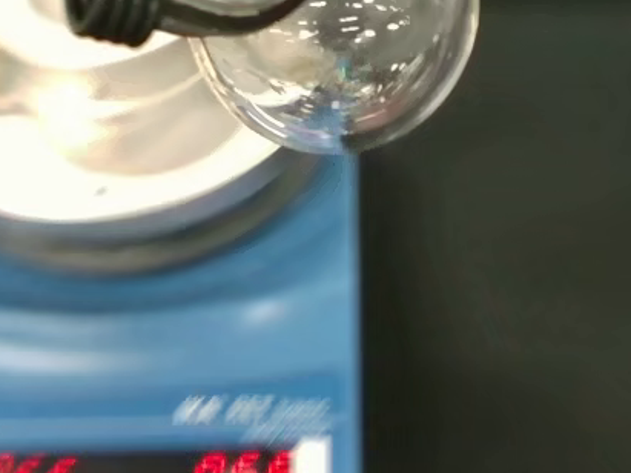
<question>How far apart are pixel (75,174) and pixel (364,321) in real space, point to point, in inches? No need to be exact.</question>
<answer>5 inches</answer>
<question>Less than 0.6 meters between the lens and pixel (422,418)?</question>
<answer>Yep</answer>
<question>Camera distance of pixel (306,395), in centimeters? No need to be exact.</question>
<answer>27 centimeters</answer>
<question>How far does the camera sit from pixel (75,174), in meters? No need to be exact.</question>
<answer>0.28 meters</answer>
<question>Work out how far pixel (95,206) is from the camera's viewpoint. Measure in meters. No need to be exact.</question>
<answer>0.27 meters</answer>
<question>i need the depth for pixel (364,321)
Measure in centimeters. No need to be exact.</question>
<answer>36 centimeters</answer>
